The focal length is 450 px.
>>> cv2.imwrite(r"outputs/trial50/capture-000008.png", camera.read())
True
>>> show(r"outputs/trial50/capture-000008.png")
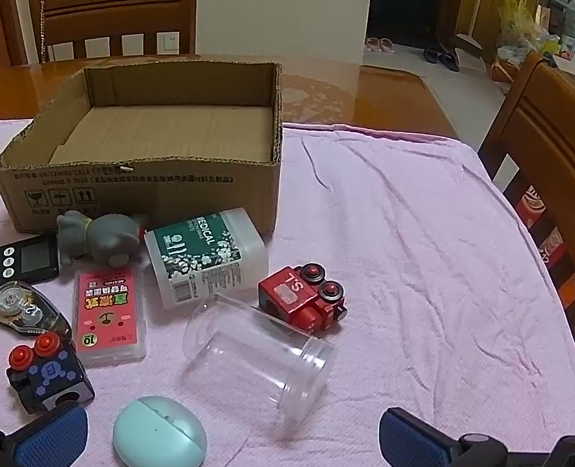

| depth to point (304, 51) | 2203 millimeters |
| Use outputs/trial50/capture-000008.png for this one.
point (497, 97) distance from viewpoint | 2940 millimeters |
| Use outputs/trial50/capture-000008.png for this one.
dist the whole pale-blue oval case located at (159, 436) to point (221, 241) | 151 millimeters |
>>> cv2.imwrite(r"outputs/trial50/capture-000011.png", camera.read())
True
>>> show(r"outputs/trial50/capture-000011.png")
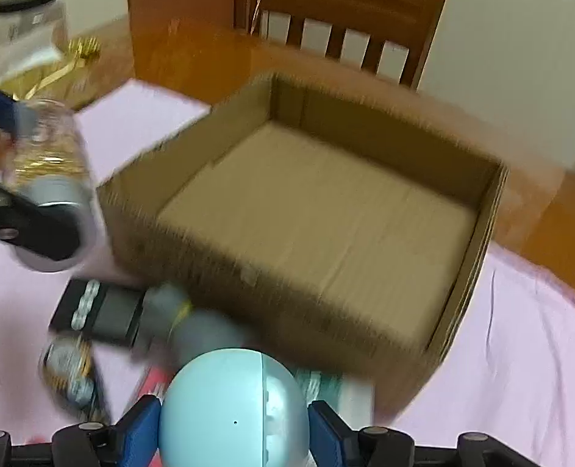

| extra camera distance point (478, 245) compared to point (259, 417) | 213 millimeters |
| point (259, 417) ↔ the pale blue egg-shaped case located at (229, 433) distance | 9 millimeters |
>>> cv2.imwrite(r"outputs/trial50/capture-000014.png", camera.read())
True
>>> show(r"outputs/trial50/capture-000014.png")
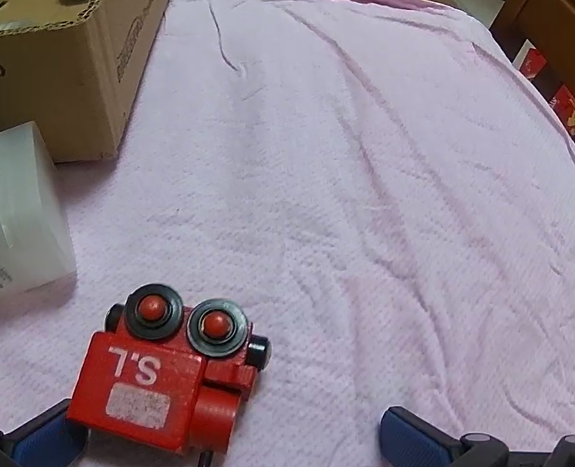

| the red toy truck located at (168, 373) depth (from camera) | 122 millimeters |
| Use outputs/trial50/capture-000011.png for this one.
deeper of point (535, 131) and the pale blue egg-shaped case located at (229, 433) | point (535, 131) |
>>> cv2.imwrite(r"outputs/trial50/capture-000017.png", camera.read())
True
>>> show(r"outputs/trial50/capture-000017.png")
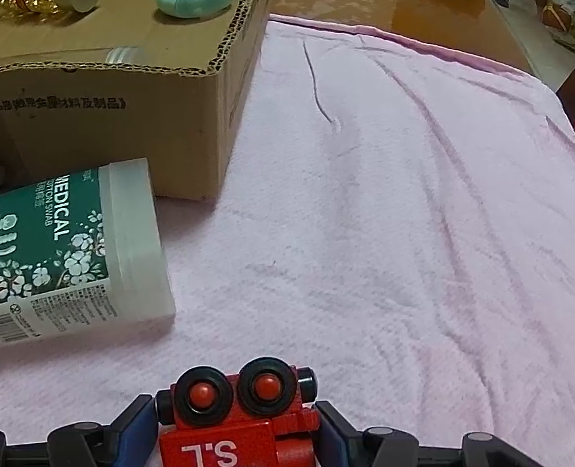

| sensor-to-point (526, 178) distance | 265 millimeters |
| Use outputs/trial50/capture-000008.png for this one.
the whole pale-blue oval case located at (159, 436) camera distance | 237 millimeters |
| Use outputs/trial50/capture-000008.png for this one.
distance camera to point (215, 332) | 325 millimeters |
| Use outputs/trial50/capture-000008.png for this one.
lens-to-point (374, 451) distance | 266 millimeters |
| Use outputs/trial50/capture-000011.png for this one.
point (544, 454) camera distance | 270 millimeters |
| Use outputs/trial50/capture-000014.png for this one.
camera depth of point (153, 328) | 129 millimeters |
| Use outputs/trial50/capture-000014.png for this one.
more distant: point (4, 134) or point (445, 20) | point (445, 20) |
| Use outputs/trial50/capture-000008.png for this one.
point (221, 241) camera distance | 337 millimeters |
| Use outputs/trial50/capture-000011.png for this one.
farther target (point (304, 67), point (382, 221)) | point (304, 67) |
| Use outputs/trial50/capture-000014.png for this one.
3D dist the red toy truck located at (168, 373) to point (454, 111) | 219 millimeters |
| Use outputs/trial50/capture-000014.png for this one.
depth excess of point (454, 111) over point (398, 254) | 66 millimeters |
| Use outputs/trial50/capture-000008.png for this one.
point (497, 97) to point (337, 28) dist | 1505 millimeters |
